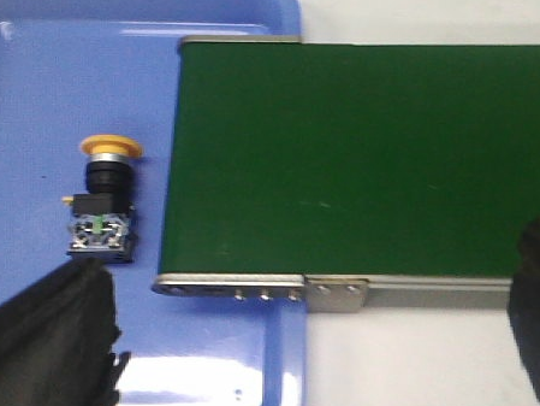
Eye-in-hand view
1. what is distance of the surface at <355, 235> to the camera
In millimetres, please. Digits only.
316
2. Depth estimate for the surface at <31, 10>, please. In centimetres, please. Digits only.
45.3
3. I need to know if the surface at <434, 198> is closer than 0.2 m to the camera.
Nope
